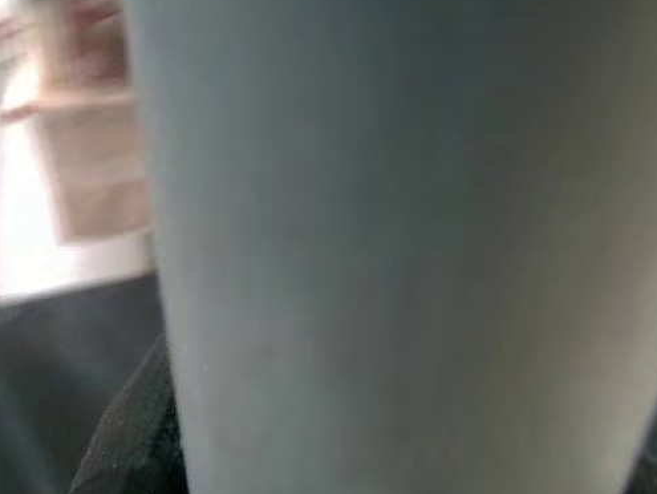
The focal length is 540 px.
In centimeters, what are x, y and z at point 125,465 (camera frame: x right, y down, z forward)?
(-2.3, 2.5, 6.1)

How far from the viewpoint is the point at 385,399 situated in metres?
0.06

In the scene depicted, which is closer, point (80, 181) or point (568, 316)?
point (568, 316)

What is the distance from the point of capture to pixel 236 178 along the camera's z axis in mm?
50

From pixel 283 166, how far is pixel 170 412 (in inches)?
1.44

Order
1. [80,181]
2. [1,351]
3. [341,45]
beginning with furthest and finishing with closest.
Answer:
[80,181] > [1,351] > [341,45]

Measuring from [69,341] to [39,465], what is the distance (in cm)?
8.8

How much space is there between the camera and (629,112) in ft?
0.15

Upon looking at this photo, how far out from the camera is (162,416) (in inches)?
2.58

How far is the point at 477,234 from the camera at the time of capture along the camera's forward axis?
49 mm

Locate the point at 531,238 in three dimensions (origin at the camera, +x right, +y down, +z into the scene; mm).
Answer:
(18, -1, 49)

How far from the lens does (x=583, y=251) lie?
1.98 inches

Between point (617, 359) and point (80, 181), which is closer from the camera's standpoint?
point (617, 359)

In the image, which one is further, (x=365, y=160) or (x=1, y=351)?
(x=1, y=351)

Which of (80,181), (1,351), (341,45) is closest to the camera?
(341,45)

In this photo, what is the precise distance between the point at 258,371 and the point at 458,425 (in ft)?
0.07

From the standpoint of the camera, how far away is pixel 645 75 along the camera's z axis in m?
0.04

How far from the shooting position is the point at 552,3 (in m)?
0.04

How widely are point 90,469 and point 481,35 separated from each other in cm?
6.1

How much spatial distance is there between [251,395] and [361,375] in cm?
1.3

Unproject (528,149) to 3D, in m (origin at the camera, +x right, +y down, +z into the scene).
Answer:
(0.017, -0.008, 0.046)

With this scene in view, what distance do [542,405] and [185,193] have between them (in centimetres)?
4.3

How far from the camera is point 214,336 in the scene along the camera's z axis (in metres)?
0.06
